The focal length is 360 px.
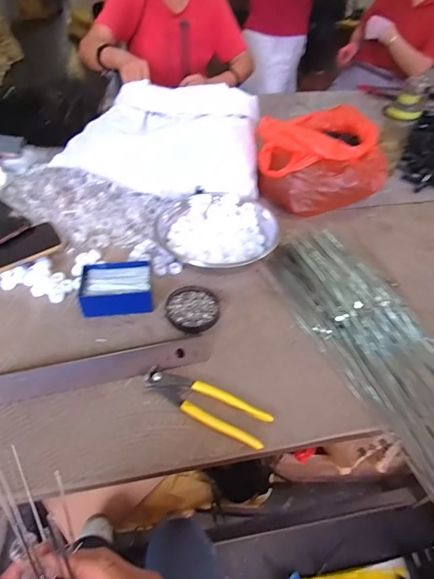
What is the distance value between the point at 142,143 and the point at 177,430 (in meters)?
0.605

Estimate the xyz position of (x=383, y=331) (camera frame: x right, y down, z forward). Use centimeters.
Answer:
(23.8, 5.9, 52.5)

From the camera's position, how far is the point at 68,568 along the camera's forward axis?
0.260 metres

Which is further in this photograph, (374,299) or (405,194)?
(405,194)

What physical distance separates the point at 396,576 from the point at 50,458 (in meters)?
1.061

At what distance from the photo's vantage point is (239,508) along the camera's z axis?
3.386ft

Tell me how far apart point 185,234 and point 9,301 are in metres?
0.315

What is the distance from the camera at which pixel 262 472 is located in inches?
41.75

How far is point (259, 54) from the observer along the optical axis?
59.70 inches

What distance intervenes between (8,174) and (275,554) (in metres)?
1.177

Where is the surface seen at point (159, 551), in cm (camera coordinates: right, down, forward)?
(-8.5, 38.5, 53.7)

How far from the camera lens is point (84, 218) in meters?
0.709

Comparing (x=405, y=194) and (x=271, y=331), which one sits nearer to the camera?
(x=271, y=331)

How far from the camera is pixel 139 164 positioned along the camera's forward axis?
79.1cm

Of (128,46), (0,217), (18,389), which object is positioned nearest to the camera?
(18,389)

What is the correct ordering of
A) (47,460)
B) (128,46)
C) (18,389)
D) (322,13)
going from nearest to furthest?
(47,460) < (18,389) < (128,46) < (322,13)

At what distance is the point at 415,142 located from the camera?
1.041 meters

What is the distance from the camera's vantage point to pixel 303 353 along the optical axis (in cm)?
53.4

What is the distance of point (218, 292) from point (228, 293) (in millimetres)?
17

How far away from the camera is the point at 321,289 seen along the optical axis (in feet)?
1.967

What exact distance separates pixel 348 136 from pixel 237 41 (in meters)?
0.844

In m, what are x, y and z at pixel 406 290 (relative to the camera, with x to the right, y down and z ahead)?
(0.339, 0.000, 0.656)

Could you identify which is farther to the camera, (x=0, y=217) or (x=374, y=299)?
(x=0, y=217)
